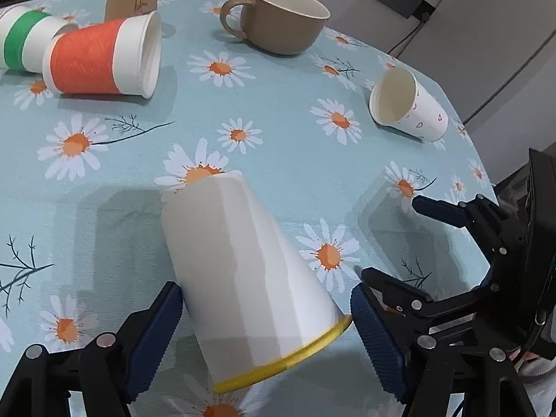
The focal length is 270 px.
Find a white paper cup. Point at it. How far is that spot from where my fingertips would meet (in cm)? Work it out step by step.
Where the fingertips would meet: at (264, 287), depth ≈ 13.1 cm
White paper cup: at (243, 277), depth ≈ 10.5 cm
Ahead = object depth - fingertip depth = 10.5 - 13.1 = -2.6 cm
Right of the fingertips ≈ -0.8 cm
Down from the fingertips ≈ -1.1 cm
Straight-line distance = sqrt(ahead^2 + right^2 + down^2) = sqrt((-2.6)^2 + (-0.8)^2 + (-1.1)^2) = 2.9 cm
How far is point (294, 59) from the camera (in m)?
0.291
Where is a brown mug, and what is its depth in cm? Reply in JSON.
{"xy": [283, 17], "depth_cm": 22.3}
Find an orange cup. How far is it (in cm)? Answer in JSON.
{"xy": [103, 55], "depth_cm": 13.9}
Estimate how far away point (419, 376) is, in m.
0.061
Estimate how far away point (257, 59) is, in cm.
26.6
